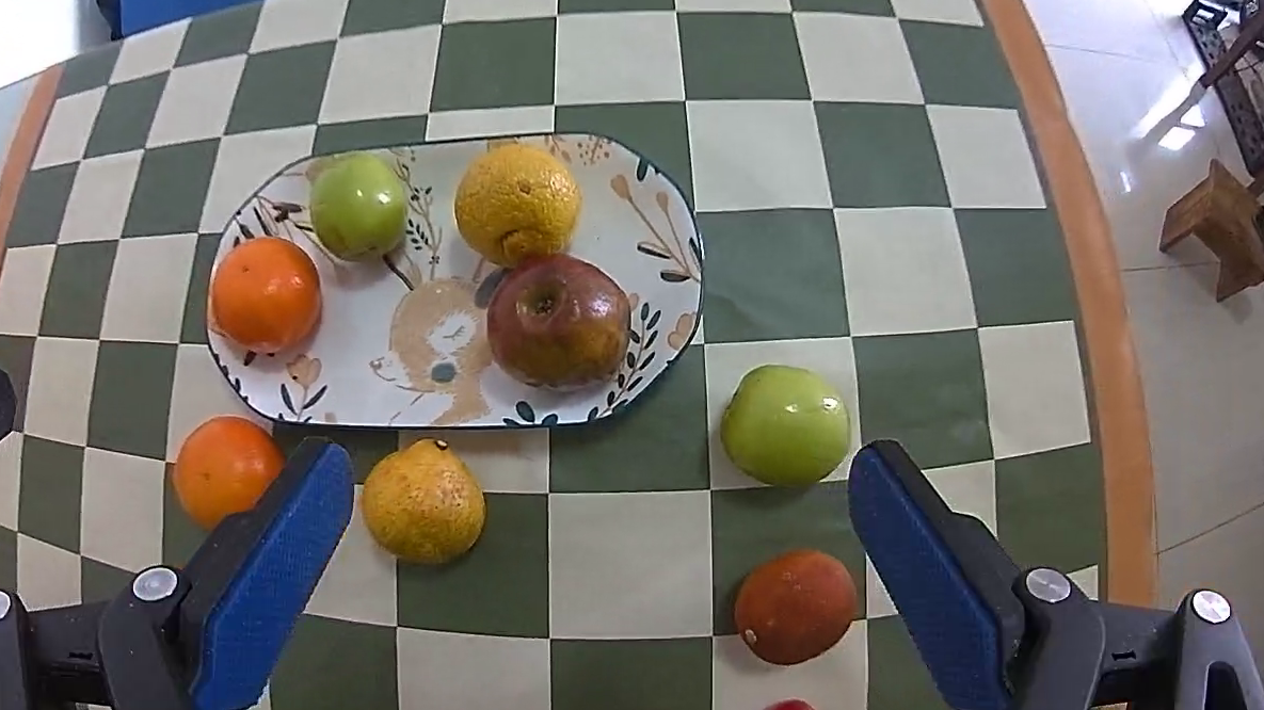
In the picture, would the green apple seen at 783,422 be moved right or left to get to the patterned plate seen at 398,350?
Left
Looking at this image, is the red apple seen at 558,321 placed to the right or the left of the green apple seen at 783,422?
Left
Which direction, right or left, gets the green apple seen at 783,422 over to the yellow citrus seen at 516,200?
Left
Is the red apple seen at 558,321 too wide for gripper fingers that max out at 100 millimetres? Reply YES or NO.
NO
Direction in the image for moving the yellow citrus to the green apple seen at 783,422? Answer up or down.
Down
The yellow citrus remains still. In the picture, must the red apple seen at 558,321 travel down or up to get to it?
Up
